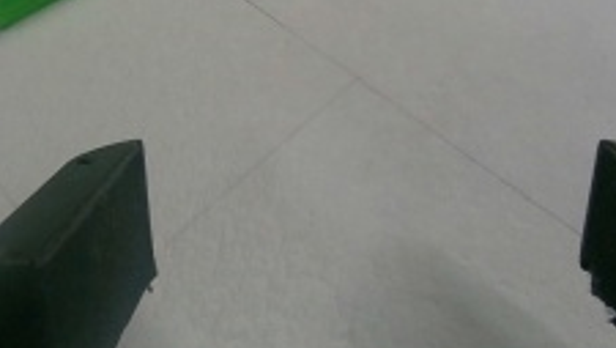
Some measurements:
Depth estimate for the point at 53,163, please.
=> 16.6 centimeters
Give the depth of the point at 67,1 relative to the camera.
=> 19.8 centimeters
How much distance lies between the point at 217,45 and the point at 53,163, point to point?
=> 5.9 centimeters
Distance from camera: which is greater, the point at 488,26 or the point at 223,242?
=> the point at 488,26
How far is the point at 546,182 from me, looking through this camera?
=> 14.8 centimeters
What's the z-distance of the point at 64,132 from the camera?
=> 17.1 centimeters
